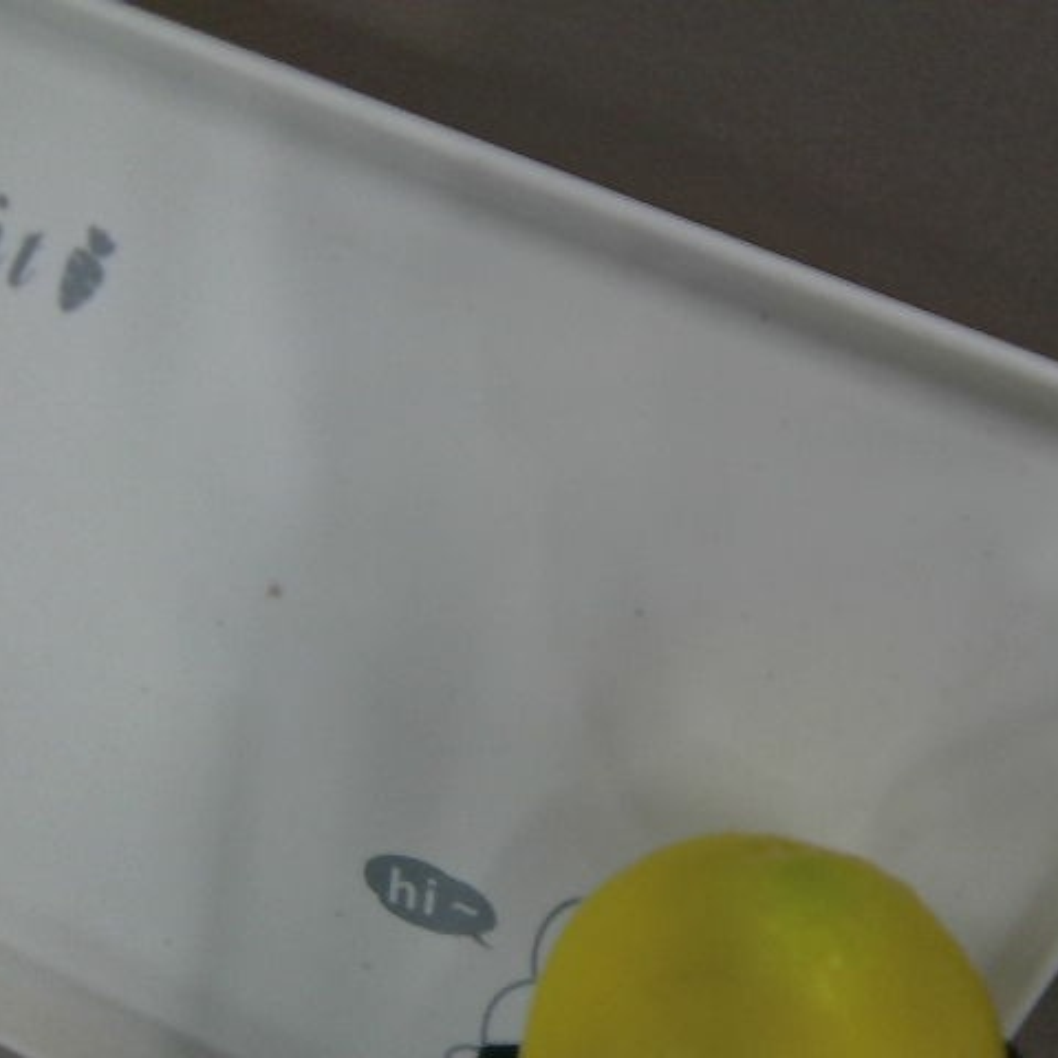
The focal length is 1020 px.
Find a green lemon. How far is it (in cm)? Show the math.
Location: (732, 946)
Edges: (556, 945), (957, 945)
Size in the image = 957 - 556 = 401 px
True size: about 5.4 cm
Depth = focal length * true size / size in the image = 1020 * 5.4 / 401 = 13.7 cm
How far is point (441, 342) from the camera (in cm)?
16.6
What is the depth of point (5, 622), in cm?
20.7
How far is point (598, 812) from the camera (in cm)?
18.9
